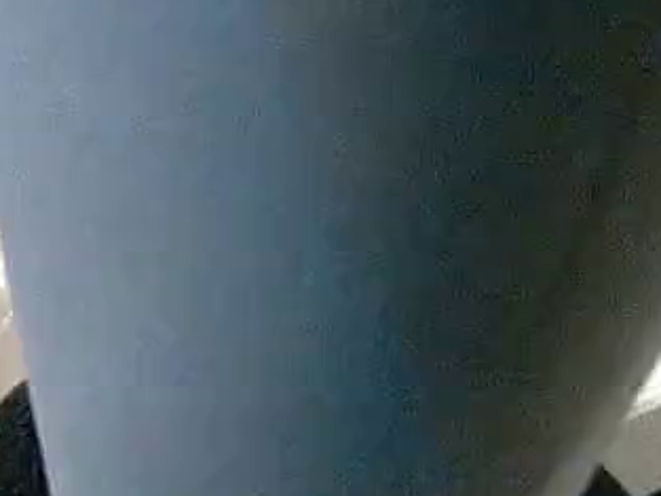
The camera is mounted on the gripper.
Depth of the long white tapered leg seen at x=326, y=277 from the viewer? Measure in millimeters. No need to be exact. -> 44 millimetres
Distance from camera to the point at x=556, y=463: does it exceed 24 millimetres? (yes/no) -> yes
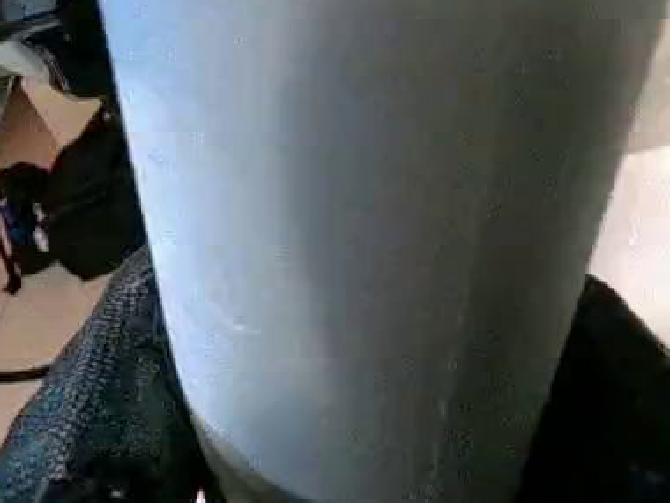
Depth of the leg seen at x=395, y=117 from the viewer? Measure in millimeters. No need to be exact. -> 47 millimetres
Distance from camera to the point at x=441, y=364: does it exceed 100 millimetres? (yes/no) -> no
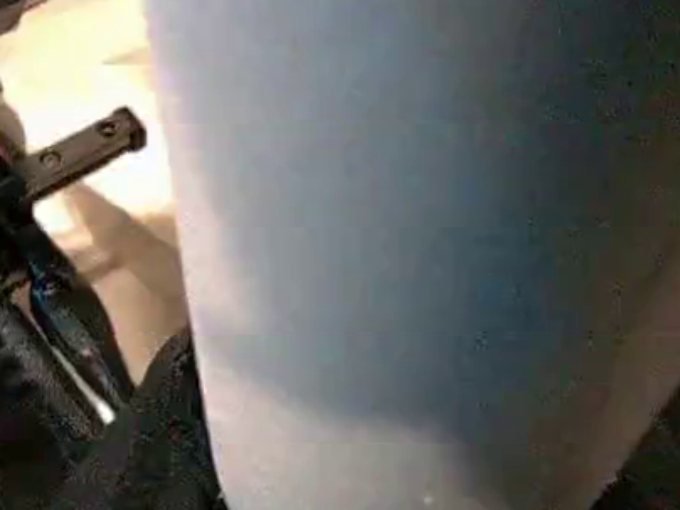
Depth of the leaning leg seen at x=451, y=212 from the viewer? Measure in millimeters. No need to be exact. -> 44 millimetres
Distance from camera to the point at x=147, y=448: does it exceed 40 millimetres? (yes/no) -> yes
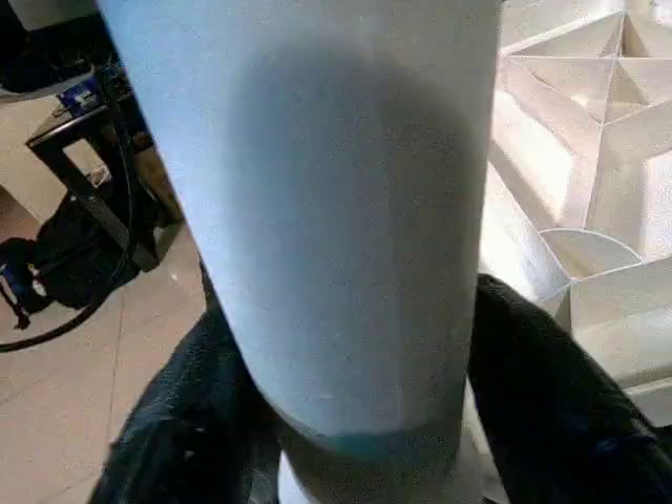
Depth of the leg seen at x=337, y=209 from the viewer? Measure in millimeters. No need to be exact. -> 51 millimetres
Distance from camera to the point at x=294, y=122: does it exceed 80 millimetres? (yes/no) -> no
